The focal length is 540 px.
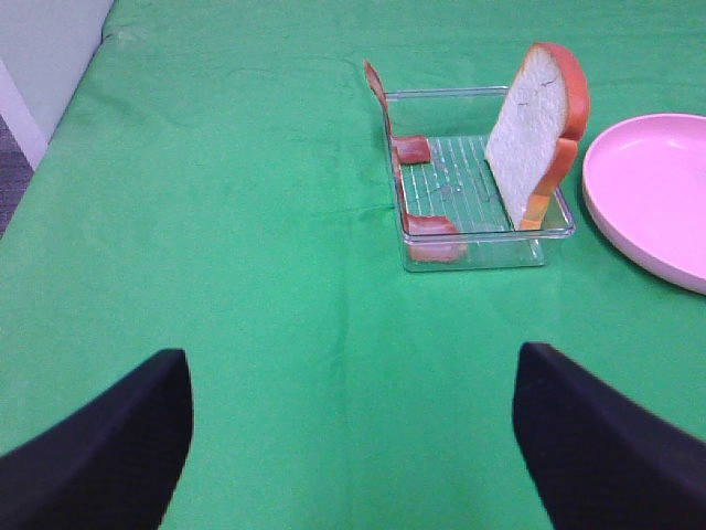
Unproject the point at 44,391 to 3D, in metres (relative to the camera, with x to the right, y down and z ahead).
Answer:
(-0.210, 0.104, 0.378)

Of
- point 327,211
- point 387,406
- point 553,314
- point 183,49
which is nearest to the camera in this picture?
point 387,406

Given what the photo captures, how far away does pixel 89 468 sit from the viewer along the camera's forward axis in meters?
0.08

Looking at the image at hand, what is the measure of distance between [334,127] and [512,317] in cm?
27.2

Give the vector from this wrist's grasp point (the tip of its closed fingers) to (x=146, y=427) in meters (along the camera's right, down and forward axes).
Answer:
(-0.036, 0.001, -0.025)

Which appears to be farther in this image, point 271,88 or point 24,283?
point 271,88

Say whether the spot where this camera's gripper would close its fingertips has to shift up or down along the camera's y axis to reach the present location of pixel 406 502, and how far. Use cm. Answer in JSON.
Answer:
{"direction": "down", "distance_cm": 12.7}

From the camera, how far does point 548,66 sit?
410 millimetres

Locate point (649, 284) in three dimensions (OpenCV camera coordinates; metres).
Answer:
(0.238, 0.035, 0.439)

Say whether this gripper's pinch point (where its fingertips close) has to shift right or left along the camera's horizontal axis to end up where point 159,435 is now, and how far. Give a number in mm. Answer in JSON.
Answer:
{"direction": "left", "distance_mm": 35}

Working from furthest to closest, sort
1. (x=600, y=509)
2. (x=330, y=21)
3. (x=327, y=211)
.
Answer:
(x=330, y=21), (x=327, y=211), (x=600, y=509)

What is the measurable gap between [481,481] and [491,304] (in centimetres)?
13.5

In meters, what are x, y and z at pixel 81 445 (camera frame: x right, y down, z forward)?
(-0.039, 0.029, 0.079)

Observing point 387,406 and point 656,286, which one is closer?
point 387,406

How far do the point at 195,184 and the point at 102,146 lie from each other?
116mm

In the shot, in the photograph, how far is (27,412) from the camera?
1.209 ft

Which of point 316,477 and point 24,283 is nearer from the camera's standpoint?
point 316,477

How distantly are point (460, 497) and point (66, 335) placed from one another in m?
0.30

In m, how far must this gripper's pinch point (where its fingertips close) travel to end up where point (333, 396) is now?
0.27

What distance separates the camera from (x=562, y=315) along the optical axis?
1.377ft

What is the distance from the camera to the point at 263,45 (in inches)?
26.49

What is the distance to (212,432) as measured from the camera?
0.36 m

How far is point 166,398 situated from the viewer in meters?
0.10

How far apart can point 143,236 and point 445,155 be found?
0.958 feet

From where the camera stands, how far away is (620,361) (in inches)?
15.54

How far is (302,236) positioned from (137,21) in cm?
43.6

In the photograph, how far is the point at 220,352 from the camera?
39.7 cm
